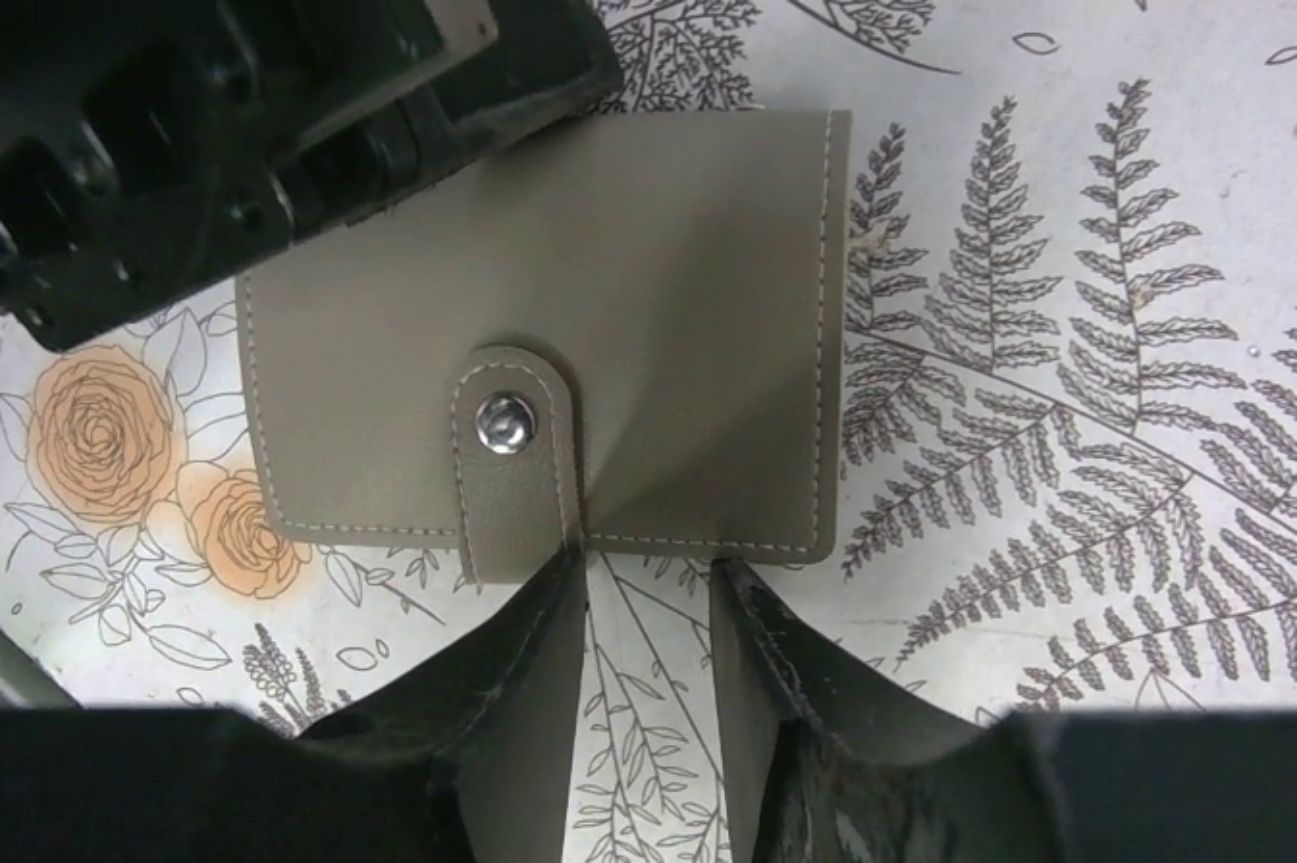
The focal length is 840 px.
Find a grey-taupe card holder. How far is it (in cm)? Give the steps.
Pixel: (544, 351)
Opposite edges: (243, 368), (842, 330)
Apparent size = √((842 - 243)² + (368 - 330)²) = 600 px
True size ≈ 10.3 cm
Distance = focal length · true size / apparent size = 840 · 10.3 / 600 = 14.4 cm
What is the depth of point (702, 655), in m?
0.155
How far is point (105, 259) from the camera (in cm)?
7.8
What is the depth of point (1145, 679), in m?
0.140
